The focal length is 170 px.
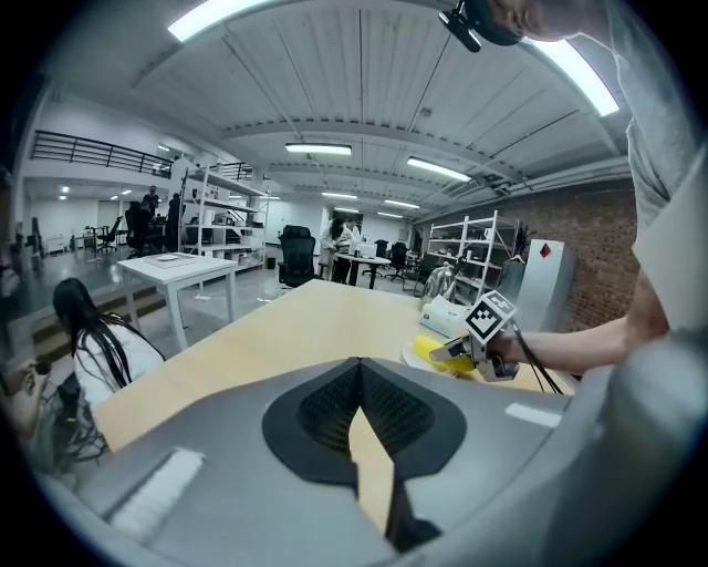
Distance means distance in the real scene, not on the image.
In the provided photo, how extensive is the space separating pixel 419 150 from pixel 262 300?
146.34 inches

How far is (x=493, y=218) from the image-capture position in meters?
2.34

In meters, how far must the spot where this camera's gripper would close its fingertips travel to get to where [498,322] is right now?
0.27

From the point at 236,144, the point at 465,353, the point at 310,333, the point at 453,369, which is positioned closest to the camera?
the point at 465,353

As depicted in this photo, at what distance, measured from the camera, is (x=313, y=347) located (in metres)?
0.39

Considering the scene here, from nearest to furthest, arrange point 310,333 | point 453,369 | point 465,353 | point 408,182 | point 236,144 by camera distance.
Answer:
point 465,353 → point 453,369 → point 310,333 → point 236,144 → point 408,182

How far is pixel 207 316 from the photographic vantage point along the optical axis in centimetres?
156.0

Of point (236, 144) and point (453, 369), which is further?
point (236, 144)

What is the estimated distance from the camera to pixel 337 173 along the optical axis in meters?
3.89

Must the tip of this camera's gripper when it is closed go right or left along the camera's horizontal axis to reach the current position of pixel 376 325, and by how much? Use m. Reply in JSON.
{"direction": "right", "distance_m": 0.063}

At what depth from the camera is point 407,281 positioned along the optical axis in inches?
191.33

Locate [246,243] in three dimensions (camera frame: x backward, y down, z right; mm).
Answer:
(-3357, -816, -2493)

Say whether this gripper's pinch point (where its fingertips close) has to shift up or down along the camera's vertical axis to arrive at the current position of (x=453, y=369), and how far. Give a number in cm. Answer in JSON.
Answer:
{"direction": "down", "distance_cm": 15.6}

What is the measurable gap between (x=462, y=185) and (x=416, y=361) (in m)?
4.26

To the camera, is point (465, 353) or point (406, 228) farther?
point (406, 228)

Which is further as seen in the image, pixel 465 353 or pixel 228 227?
pixel 228 227

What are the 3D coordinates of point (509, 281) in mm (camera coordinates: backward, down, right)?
(-2019, 46, 2356)

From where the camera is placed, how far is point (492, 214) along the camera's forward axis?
3.01m

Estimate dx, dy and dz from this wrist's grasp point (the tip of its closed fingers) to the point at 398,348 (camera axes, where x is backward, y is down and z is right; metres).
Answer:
(-0.320, 0.137, 0.110)

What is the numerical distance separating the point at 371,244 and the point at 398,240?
2822 millimetres

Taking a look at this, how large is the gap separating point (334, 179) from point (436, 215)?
3302mm

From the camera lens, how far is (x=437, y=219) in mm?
4912

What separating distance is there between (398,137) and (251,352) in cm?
300.6

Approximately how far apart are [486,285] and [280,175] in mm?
6093

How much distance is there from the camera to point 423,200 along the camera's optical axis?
4644 millimetres

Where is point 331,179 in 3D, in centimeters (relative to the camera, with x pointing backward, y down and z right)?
(-456.0, -297.9, -73.1)

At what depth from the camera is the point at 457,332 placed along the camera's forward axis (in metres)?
0.54
